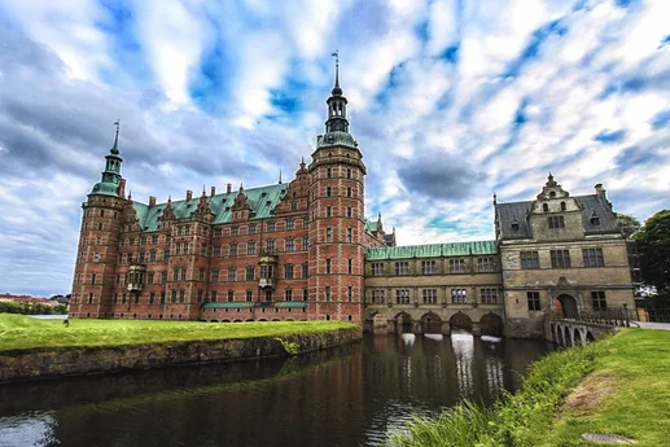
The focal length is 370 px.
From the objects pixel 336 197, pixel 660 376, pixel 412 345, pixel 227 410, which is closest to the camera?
pixel 660 376

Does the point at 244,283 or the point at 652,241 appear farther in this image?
the point at 244,283

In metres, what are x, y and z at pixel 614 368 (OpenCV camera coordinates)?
(8.82, 4.60, 11.77)

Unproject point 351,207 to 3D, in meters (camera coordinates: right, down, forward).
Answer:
(2.03, -1.86, 46.12)

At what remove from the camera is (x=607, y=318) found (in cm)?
2929

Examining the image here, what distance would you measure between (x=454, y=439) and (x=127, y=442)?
9.63 m

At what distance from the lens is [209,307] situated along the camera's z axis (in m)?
52.7

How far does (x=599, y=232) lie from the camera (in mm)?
39935

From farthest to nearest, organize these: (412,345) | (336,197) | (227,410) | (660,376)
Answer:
(336,197) → (412,345) → (227,410) → (660,376)

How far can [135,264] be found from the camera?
57646 millimetres

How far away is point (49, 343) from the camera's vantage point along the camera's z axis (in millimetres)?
19518

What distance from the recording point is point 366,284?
49.3 m

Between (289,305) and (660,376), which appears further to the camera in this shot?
(289,305)

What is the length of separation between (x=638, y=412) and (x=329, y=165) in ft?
136

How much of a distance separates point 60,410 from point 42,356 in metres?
6.85

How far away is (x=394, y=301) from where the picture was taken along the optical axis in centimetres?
4769

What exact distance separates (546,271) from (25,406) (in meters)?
44.4

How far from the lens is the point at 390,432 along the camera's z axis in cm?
1171

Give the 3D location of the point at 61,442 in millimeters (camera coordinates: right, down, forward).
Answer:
(-8321, 6667, 10795)

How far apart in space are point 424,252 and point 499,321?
1317 centimetres

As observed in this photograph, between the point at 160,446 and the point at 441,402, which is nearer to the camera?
the point at 160,446

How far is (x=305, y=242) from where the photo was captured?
164 ft

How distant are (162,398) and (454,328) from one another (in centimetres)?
5433
